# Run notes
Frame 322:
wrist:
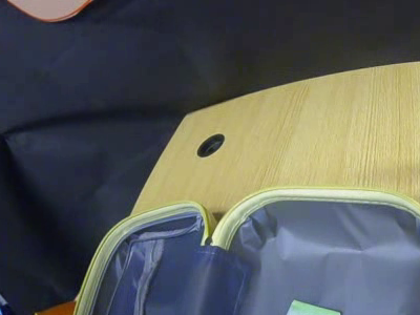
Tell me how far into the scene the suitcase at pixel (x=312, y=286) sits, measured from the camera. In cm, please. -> 27.7
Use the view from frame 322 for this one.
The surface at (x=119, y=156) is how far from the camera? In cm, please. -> 79.2
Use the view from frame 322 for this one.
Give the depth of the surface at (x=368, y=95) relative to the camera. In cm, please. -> 44.5
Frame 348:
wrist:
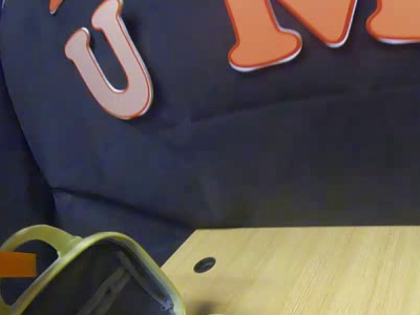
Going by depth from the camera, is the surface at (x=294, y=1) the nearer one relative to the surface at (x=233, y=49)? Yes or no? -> Yes.
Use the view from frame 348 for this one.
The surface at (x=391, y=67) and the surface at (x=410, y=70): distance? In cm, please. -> 2.7
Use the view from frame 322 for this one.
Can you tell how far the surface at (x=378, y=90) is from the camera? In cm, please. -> 44.3
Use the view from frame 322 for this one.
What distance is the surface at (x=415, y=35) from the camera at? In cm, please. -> 40.0
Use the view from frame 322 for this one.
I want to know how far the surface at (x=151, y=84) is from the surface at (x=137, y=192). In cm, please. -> 32.4
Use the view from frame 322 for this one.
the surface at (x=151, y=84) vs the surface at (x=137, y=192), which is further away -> surface at (x=137, y=192)
